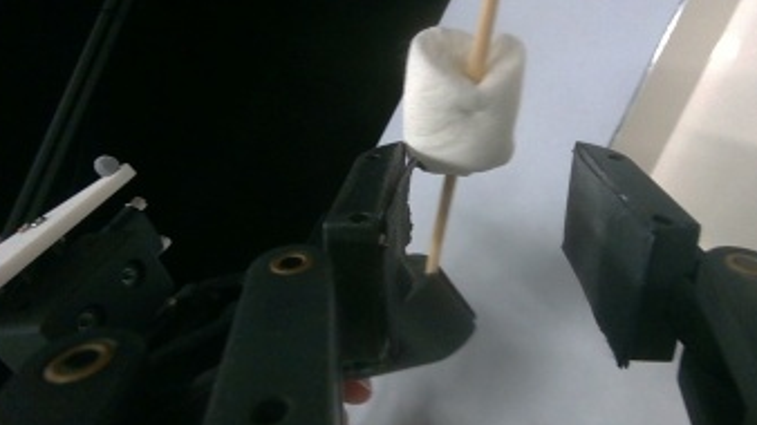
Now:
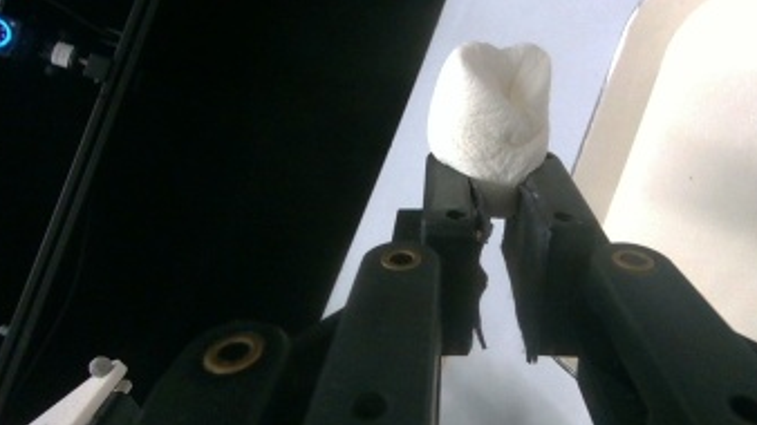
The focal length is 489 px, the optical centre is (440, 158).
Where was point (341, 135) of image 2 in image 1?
[348, 78]
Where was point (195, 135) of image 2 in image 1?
[200, 62]
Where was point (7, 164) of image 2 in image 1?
[4, 71]
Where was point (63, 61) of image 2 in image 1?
out of view
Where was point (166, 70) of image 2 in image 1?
out of view
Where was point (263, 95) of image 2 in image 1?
[272, 28]
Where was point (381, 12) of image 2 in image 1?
out of view
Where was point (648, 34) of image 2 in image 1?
out of view
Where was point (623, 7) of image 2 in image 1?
out of view
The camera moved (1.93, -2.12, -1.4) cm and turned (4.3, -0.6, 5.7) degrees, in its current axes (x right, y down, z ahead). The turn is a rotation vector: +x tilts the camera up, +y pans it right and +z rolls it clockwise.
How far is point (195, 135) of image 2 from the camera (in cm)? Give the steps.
In image 1: (200, 62)
Lens distortion: small
With the camera's turn undone = (200, 62) rotated by (-4.3, 0.6, -5.7) degrees = (202, 124)
Shift in y = 124 - 135 = -11 px
Pixels from centre = 124 - 158 = -34 px
Depth = (focal length × move down - pixels from centre × move ahead) / shift = (489 × (-2.12) - (-34) × (-1.4)) / (-11) = (-1036.68 - 47.6) / (-11) = -1084.28 / (-11) = 98.6 cm
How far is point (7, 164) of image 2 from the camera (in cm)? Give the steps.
In image 1: (4, 71)
Lens distortion: small
With the camera's turn undone = (4, 71) rotated by (-4.3, 0.6, -5.7) degrees = (12, 152)
Shift in y = 152 - 164 = -12 px
Pixels from centre = 152 - 158 = -6 px
Depth = (focal length × move down - pixels from centre × move ahead) / shift = (489 × (-2.12) - (-6) × (-1.4)) / (-12) = (-1036.68 - 8.4) / (-12) = -1045.08 / (-12) = 87.1 cm
